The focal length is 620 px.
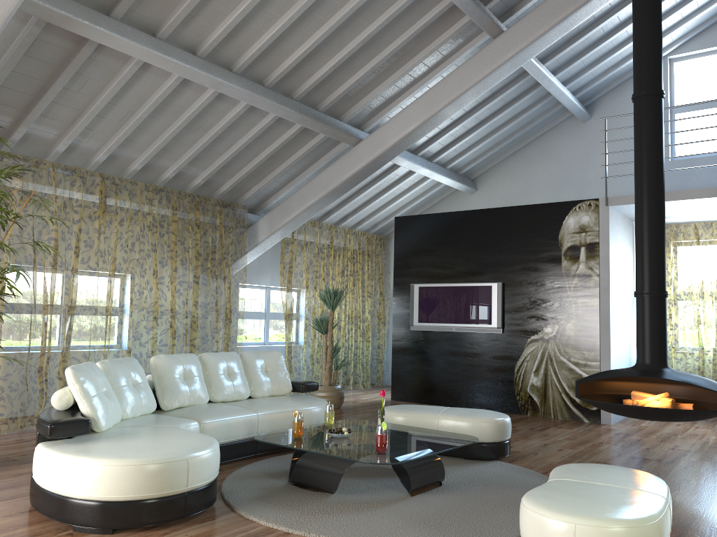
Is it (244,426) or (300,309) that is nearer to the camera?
(244,426)

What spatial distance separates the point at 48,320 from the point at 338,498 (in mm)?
8259

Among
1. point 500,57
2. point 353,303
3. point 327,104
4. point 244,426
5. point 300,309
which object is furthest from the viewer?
point 353,303

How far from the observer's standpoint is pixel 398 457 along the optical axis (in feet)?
11.9

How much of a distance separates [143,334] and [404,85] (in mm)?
6616

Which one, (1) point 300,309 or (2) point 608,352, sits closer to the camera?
(2) point 608,352

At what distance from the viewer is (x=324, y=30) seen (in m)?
5.82

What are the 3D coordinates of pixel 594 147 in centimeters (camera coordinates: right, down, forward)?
(343, -176, 901)

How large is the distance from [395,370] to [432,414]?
3.59 metres

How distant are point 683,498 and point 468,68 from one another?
456cm

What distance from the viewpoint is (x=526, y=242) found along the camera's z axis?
775 cm

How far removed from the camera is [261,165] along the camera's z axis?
25.0ft

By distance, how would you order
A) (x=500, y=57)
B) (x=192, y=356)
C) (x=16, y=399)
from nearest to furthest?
(x=192, y=356) < (x=500, y=57) < (x=16, y=399)

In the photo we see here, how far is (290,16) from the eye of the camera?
550 centimetres

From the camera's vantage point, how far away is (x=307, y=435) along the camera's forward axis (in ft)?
13.9

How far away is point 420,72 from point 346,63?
1.02 metres

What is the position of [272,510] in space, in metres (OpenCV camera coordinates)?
(-0.49, 1.37, 3.52)

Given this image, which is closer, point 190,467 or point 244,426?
point 190,467

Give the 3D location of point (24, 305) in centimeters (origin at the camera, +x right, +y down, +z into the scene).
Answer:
(-551, 62, 1025)

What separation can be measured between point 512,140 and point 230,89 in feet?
16.7

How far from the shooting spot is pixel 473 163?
954 cm

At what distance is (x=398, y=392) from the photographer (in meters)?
8.66

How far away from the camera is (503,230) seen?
7.94 meters
